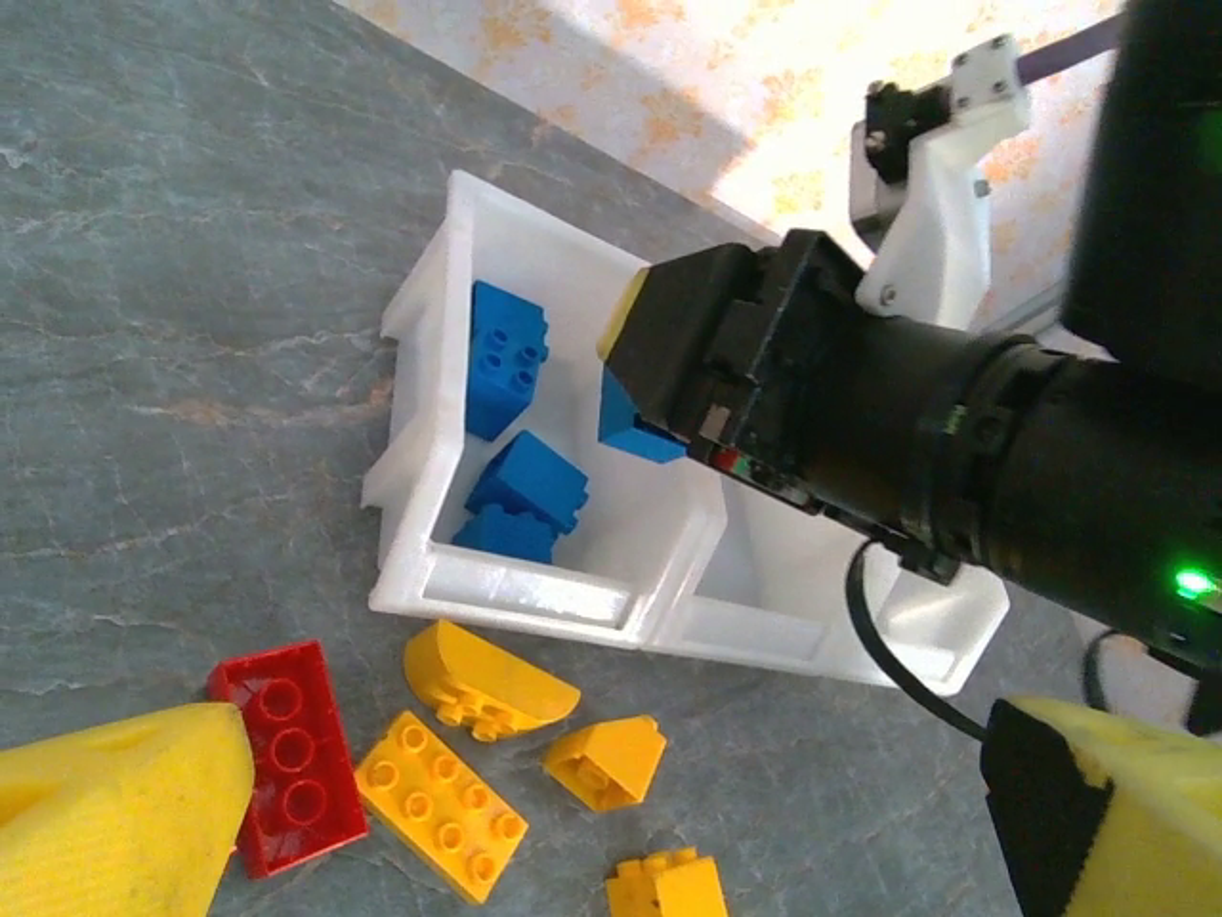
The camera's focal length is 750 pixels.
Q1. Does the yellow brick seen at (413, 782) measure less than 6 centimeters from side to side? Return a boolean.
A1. True

